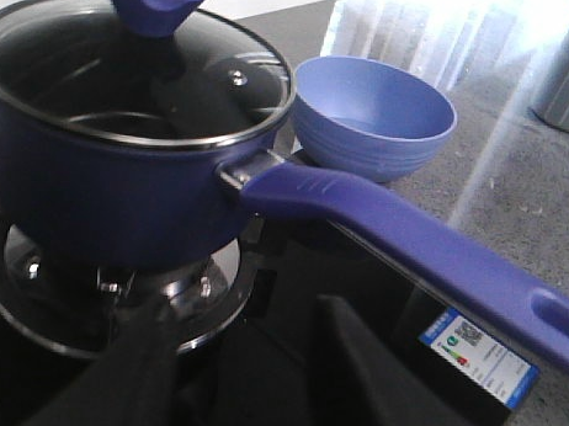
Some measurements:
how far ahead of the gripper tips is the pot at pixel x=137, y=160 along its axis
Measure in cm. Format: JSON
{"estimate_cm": 16.4}
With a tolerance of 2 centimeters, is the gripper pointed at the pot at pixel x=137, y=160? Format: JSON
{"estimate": false}
